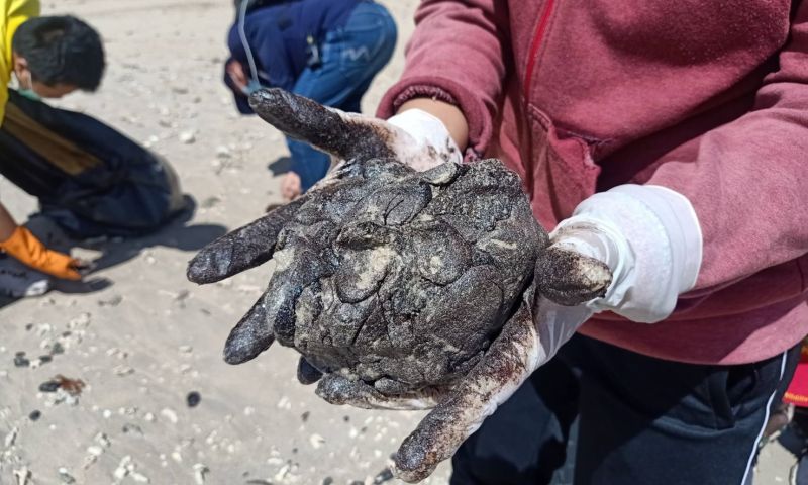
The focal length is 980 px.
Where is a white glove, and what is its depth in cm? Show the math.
Position in the image: (630, 254)
Endpoints: (535, 363), (687, 199)
Apparent span = √((687 - 535)² + (363 - 199)²) = 224 px
True span ≈ 12.5 cm
Distance = focal length × true span / apparent span = 980 × 12.5 / 224 = 54.7 cm
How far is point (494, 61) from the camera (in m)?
0.759
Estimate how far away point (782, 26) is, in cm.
59.6
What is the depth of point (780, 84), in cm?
59.1
